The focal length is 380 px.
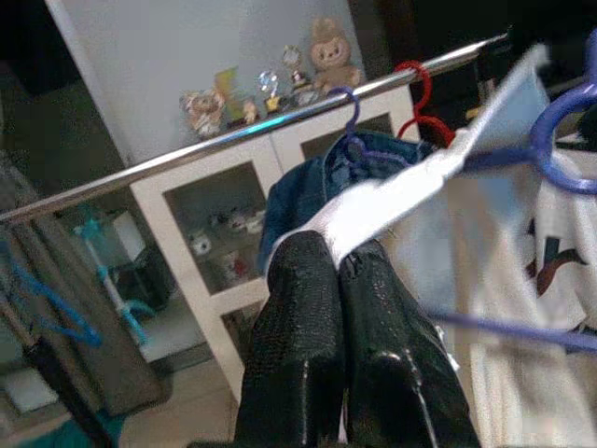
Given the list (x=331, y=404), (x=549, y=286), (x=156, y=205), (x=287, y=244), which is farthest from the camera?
(x=156, y=205)

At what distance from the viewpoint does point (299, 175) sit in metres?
0.600

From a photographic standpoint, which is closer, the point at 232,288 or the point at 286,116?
the point at 286,116

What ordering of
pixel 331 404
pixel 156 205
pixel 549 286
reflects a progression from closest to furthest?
pixel 331 404 → pixel 549 286 → pixel 156 205

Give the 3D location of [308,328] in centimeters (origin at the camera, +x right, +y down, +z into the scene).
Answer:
(0.1, 1.7, 6.1)

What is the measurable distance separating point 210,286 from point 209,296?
1.08 inches

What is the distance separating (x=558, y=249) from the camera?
1.540 feet

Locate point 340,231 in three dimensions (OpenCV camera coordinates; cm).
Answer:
(0.9, 0.1, 8.9)

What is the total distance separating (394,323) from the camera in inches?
2.48

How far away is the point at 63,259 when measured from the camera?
3.801 ft

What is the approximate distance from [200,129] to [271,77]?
270 mm

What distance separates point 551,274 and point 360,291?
0.514 meters

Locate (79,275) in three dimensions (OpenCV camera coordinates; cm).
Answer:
(-70.5, 16.0, 117.7)

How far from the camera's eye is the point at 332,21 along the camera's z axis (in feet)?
3.696

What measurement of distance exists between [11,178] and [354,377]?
4.616 feet

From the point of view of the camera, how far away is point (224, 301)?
994 millimetres

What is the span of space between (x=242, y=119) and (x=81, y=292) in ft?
2.441

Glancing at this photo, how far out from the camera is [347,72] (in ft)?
3.684

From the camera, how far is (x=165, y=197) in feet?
2.993

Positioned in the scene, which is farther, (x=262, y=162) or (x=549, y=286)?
(x=262, y=162)

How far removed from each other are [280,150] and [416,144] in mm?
463

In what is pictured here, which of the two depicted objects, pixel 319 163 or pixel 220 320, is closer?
pixel 319 163

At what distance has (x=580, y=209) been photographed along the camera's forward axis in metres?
0.444
